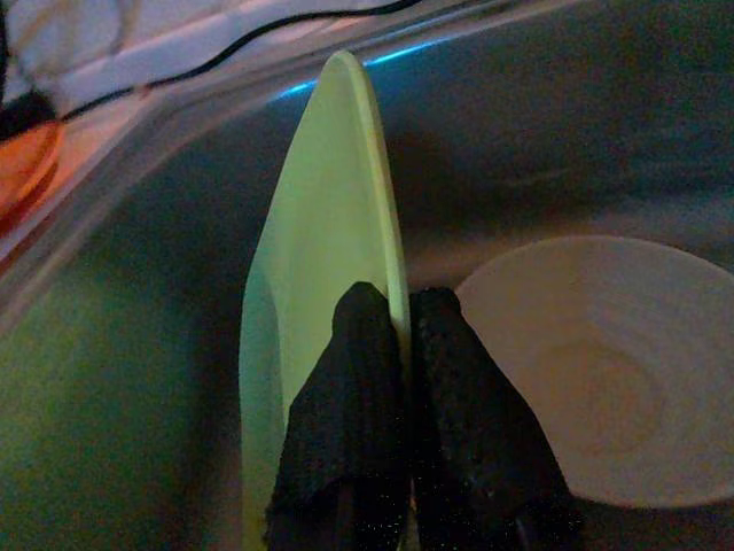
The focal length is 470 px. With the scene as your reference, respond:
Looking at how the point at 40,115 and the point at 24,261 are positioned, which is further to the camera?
the point at 40,115

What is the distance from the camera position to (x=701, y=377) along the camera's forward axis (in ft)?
0.86

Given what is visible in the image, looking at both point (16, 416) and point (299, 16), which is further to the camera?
point (299, 16)

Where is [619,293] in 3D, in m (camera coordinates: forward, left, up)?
(0.299, -0.167, -0.017)

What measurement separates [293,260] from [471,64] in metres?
0.17

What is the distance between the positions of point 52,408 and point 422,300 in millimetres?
176

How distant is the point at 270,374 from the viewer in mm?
227

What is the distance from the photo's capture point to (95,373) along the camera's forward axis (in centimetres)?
20.4

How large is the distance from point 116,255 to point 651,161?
326 millimetres

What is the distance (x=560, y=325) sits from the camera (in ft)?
1.01

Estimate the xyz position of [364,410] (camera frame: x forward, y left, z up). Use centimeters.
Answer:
(6.2, 0.0, -1.9)

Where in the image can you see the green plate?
(317,229)

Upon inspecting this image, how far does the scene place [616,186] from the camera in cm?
31.0

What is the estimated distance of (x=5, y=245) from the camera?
226 mm

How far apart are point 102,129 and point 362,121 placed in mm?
304

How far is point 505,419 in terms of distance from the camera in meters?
0.06

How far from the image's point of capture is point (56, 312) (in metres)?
0.20

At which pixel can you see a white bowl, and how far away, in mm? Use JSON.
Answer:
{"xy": [609, 366], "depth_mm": 284}

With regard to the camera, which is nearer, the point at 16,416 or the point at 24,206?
the point at 16,416
